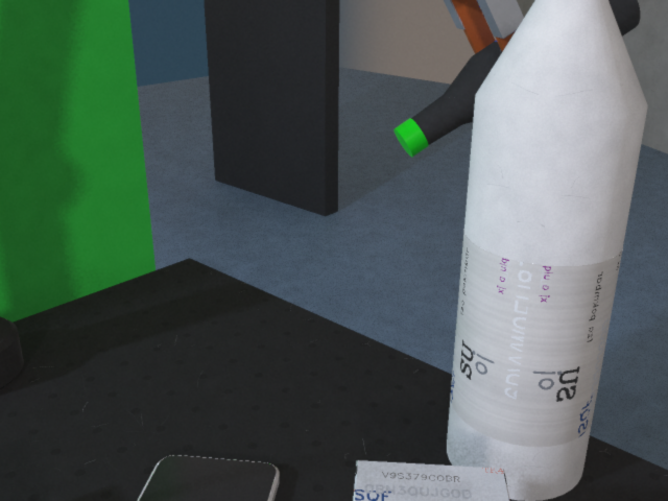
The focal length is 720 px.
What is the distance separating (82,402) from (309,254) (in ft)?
6.40

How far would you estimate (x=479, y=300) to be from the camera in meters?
0.40

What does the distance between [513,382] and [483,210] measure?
0.327 feet

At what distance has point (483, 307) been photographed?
1.306ft

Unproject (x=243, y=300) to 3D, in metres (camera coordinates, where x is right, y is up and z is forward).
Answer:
(-0.084, -0.046, 0.671)

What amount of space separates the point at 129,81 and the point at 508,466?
54.4 cm

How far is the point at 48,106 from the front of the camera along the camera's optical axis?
69.1 cm

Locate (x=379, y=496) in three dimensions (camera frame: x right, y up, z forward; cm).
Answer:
(2.1, -11.2, 32.7)

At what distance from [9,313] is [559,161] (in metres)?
0.58

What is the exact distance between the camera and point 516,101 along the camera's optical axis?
350 millimetres

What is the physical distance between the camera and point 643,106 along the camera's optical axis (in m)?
0.35

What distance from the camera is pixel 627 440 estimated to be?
1540mm

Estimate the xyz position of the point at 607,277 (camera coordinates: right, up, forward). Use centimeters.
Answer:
(14.7, -1.4, 38.1)

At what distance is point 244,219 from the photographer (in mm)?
2770

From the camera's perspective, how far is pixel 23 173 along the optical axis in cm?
69.0

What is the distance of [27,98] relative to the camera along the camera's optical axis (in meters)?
0.67
